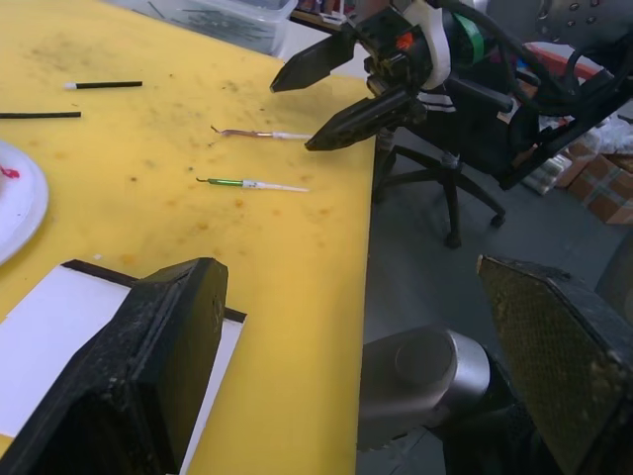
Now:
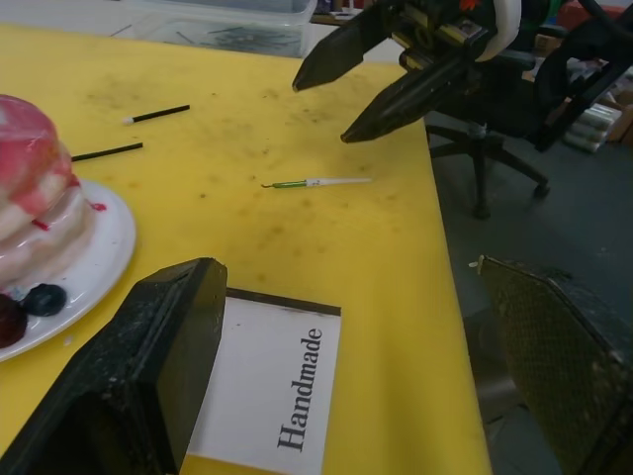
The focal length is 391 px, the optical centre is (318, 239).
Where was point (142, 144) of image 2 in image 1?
[81, 114]
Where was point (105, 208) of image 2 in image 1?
[18, 175]
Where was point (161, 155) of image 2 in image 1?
[99, 129]
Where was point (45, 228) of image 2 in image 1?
out of view
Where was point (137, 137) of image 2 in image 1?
[77, 105]
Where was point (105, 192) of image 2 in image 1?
[22, 158]
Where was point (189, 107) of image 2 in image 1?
[141, 84]
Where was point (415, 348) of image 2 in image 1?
[311, 365]
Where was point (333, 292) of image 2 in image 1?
[243, 298]
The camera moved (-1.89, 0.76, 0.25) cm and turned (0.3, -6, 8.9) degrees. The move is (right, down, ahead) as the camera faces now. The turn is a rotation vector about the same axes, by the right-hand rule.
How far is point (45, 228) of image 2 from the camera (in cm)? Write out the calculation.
Same point in image 1: out of view, so can't triangulate
Estimated depth ≈ 15.3 cm
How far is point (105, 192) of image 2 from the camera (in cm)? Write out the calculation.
Same point in image 1: (22, 158)
Lens distortion: small
Corrected for the turn = (22, 158) rotated by (-0.3, 6, -8.9) degrees = (74, 206)
Parallax in x = 74 - 105 = -31 px
Pixels from centre = 74 - 318 = -244 px
Depth = (focal length * move right - pixels from centre * move ahead) / parallax = (391 * (-1.89) - (-244) * 0.25) / (-31) = (-738.99 - (-61)) / (-31) = -677.99 / (-31) = 21.9 cm
